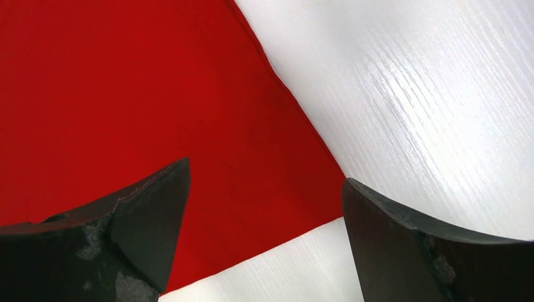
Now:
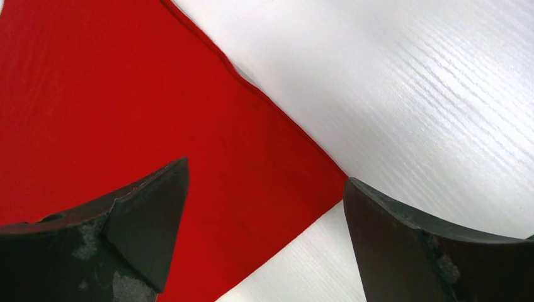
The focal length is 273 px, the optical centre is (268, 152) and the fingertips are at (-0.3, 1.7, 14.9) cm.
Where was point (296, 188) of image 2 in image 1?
[302, 191]
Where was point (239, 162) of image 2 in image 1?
[248, 154]
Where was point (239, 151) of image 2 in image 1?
[251, 144]
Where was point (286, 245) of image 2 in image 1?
[283, 243]
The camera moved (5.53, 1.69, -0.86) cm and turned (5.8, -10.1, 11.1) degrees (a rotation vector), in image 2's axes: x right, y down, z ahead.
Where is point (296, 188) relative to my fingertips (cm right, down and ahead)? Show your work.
In image 1: (302, 191)
Lens distortion: small
With the camera's turn undone = (302, 191) rotated by (-5.8, 10.1, -11.1) degrees = (364, 209)
Parallax in x = 364 - 296 = 68 px
Pixels from centre = 364 - 268 = 96 px
Depth = (focal length × move right - pixels from centre × move ahead) / parallax = (273 × 5.53 - 96 × (-0.86)) / 68 = (1509.69 - (-82.56)) / 68 = 1592.25 / 68 = 23.4 cm
Right of the camera = (x - centre x) × depth / focal length = (296 - 268) × 23.4 / 273 = 2.4 cm
Down from the camera = (y - centre y) × depth / focal length = (188 - 152) × 23.4 / 273 = 3.1 cm
From the fingertips = (right, down, depth) - fingertips = (2.4, 3.1, 23.4) - (-0.3, 1.7, 14.9) = (2.7, 1.4, 8.5) cm
Is that point where the fingertips would close? no
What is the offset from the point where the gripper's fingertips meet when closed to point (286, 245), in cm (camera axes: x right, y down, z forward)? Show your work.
In image 1: (283, 243)
Lens distortion: small
With the camera's turn undone = (283, 243) rotated by (-5.8, 10.1, -11.1) degrees = (355, 268)
Parallax in x = 355 - 286 = 69 px
Pixels from centre = 355 - 268 = 87 px
Depth = (focal length × move right - pixels from centre × move ahead) / parallax = (273 × 5.53 - 87 × (-0.86)) / 69 = (1509.69 - (-74.82)) / 69 = 1584.51 / 69 = 23.0 cm
Right of the camera = (x - centre x) × depth / focal length = (286 - 268) × 23.0 / 273 = 1.5 cm
Down from the camera = (y - centre y) × depth / focal length = (245 - 152) × 23.0 / 273 = 7.8 cm
From the fingertips = (right, down, depth) - fingertips = (1.5, 7.8, 23.0) - (-0.3, 1.7, 14.9) = (1.8, 6.1, 8.1) cm
Is that point where the fingertips would close? no
